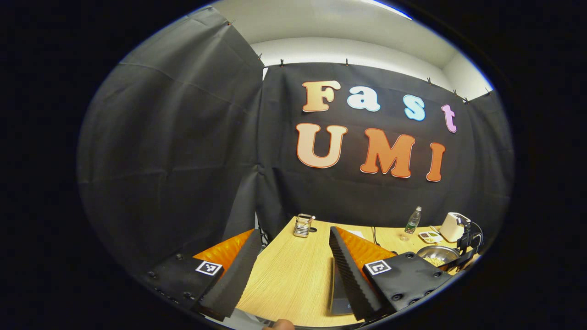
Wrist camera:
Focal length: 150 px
Between the worktop at (293, 275) and the spot at (319, 106), the more distant from the lens is the spot at (319, 106).
From the lens, the spot at (256, 163) is about 43.7in away.
Measured from the camera, the spot at (263, 88) is 41.3in away.
A string stretched from the worktop at (293, 275) to the spot at (263, 88) would measure 54.4in.
As far as I can tell, the spot at (399, 139) is 29.1in from the camera.
The spot at (362, 65) appears at a camera distance of 31.5in.
Of the spot at (342, 273) and the spot at (368, 122), the more distant from the viewpoint is the spot at (368, 122).
